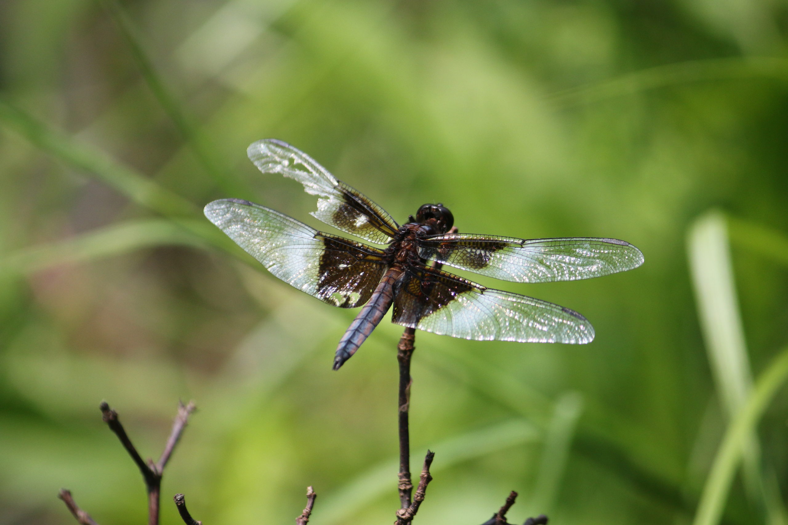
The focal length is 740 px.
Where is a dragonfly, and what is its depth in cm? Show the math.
Pixel: (412, 261)
Endpoints: (207, 214), (639, 264)
Apparent size = sqrt((639 - 207)**2 + (264 - 214)**2) = 435 px
Physical size ~ 7.1 cm
Depth = focal length * physical size / apparent size = 740 * 7.1 / 435 = 12.1 cm
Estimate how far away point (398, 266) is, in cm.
12.0
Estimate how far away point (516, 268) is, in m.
0.120
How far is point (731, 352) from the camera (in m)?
0.144
